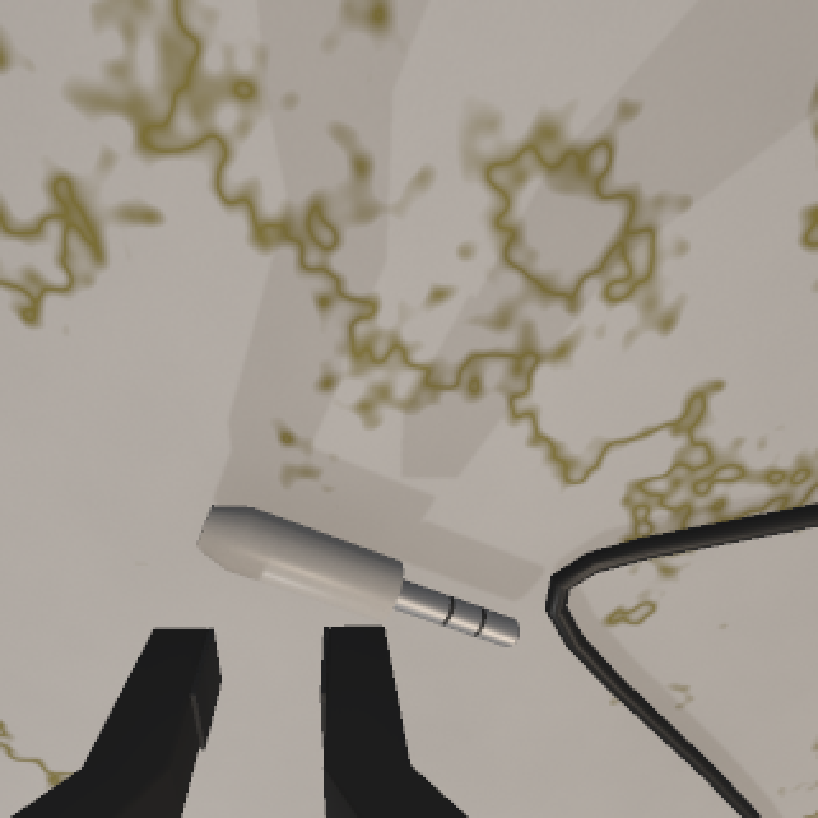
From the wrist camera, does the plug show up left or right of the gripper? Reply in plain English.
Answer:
Right, I think.
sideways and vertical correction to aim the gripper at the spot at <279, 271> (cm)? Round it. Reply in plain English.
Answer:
The offset is 0 cm to the right and 6 cm up.
